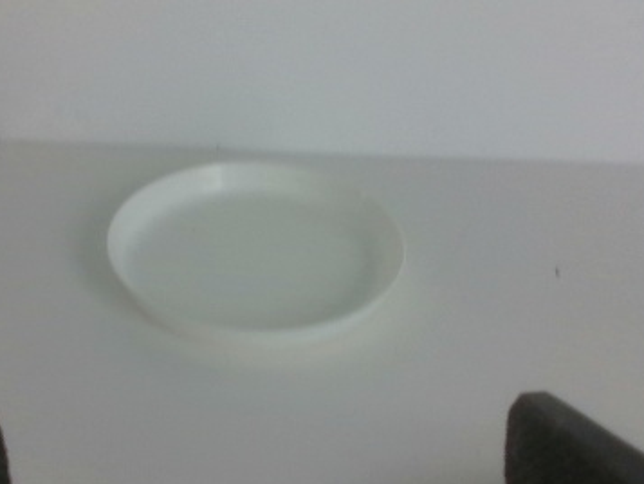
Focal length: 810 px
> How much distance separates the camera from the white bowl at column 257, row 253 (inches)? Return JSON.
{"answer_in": 21}
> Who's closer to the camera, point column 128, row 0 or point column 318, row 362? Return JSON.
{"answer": "point column 318, row 362"}
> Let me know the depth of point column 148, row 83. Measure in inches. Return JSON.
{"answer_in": 24}
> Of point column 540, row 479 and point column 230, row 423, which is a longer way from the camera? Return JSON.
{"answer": "point column 230, row 423"}
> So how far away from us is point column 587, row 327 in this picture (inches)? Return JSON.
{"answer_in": 19}
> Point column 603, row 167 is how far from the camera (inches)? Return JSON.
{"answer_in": 26}
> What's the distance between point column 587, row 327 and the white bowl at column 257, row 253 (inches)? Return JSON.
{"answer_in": 8}
